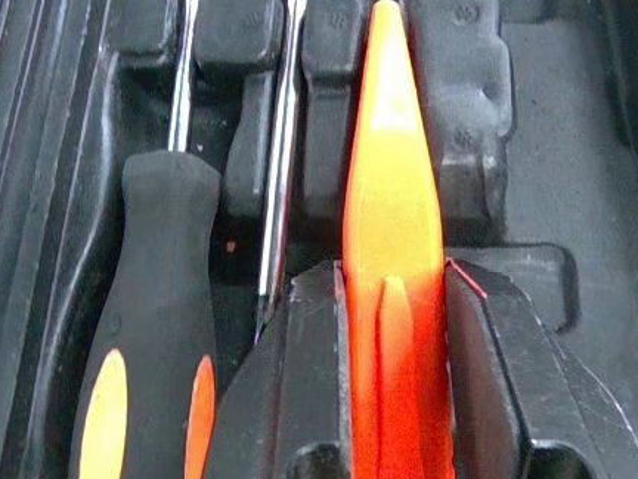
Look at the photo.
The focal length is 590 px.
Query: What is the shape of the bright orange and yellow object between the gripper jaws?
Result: Long and tapered, narrowing toward the top.
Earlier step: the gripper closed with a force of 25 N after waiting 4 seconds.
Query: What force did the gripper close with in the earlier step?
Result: The gripper closed with a force of 25 N.
Query: depth of the point at (291, 67)
(in cm)
Result: 11.4 centimetres
Query: Could you estimate how far the point at (315, 148) is from the camera (cm)?
Result: 10.9 centimetres
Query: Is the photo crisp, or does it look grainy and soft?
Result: It looks somewhat grainy and soft.
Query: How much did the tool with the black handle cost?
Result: Can't tell from the photo.
Query: From where this photo was taken, how far away is the spot seen at (393, 189) (cm)?
Result: 9.5 centimetres
